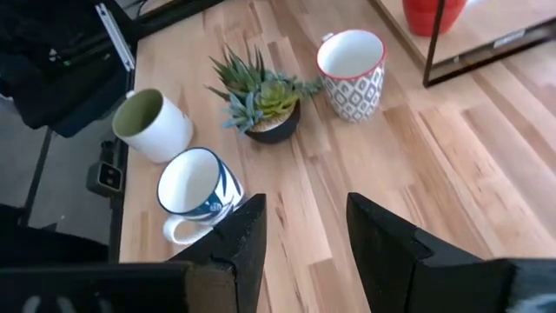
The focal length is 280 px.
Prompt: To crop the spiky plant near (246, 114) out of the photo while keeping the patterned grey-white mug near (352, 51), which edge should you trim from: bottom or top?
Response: bottom

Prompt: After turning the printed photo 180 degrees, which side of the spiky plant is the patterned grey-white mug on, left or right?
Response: left

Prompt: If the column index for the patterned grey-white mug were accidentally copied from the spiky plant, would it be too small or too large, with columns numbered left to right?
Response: too small

